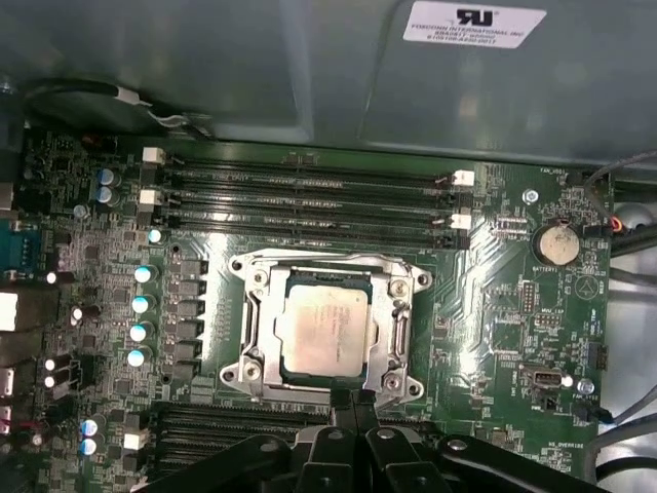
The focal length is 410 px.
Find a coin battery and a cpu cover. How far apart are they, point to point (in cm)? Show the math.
Coin battery: pixel (557, 243), depth ≈ 20.1 cm
Cpu cover: pixel (396, 331), depth ≈ 20.0 cm
Difference in the image plane ≈ 9.1 cm
Depth difference = 20.1 − 20.0 = 0.1 cm
Total distance = √(difference in the image plane² + depth difference²) = √(9.1² + 0.1²) = 9.1 cm
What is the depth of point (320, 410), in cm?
20.4
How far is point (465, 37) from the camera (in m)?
0.103
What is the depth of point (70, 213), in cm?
20.7
